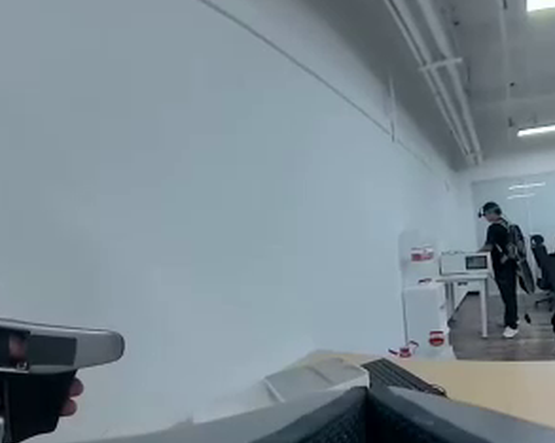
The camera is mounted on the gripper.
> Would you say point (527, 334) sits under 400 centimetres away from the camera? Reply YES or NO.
YES.
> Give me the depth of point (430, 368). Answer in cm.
78.3 centimetres.
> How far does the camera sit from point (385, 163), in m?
1.995 metres.
